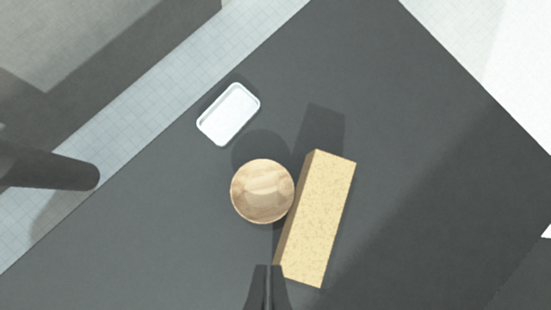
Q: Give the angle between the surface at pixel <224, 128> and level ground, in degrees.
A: 0
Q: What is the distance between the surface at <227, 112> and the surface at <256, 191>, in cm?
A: 12.2
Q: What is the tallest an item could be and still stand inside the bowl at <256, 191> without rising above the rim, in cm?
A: 3.0
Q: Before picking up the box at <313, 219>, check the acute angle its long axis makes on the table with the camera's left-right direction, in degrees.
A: 72
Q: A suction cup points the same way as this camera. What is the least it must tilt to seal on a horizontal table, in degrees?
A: 10
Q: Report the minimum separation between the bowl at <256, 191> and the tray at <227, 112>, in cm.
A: 4.7
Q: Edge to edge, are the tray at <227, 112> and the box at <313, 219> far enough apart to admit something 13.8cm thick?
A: No.
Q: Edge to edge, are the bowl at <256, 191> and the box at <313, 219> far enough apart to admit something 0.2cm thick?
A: Yes.
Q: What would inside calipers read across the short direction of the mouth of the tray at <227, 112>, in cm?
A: 4.7
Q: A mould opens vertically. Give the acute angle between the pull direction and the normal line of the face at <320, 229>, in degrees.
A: 0
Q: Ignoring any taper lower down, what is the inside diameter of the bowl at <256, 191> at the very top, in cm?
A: 8.2
